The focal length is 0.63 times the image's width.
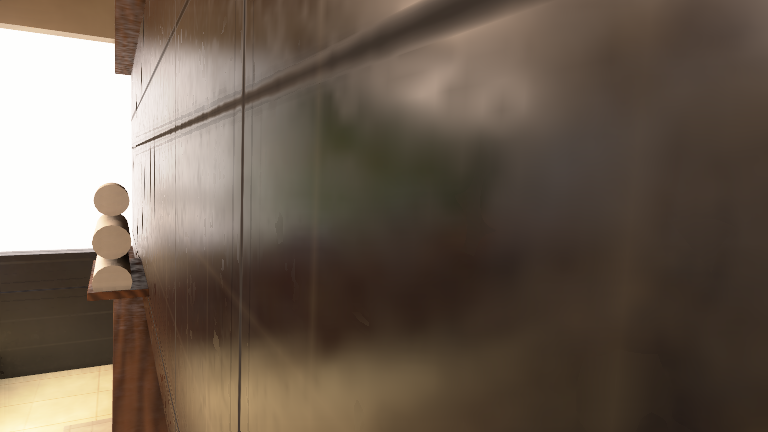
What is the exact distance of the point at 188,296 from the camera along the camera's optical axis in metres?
0.83

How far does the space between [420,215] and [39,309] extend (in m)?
4.05

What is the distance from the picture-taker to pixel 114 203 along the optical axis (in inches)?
79.21

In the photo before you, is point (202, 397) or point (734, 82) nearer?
point (734, 82)

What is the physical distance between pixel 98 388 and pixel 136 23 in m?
2.42

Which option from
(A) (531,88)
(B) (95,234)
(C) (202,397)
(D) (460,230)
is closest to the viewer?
(A) (531,88)

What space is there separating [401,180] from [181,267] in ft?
2.67

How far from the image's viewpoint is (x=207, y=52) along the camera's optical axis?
2.082ft

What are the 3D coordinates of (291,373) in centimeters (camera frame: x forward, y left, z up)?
(34.2, 6.4, -11.0)

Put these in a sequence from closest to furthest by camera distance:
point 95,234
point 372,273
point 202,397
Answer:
point 372,273
point 202,397
point 95,234

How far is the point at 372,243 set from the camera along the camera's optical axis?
0.23m

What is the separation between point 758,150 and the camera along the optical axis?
0.303 ft

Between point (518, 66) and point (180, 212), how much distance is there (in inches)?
34.66

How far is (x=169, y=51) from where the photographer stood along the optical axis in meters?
1.07

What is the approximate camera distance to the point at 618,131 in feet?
0.39

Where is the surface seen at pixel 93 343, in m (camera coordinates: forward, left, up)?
(3.576, 2.112, -0.927)

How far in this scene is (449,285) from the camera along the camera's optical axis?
179 mm

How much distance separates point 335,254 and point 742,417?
0.20m

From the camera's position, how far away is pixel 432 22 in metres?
0.19

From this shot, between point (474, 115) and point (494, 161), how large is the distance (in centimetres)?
1.9

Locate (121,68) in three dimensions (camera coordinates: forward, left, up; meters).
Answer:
(3.277, 1.749, 0.983)

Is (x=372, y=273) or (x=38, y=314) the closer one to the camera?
(x=372, y=273)

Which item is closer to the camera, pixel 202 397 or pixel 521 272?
pixel 521 272
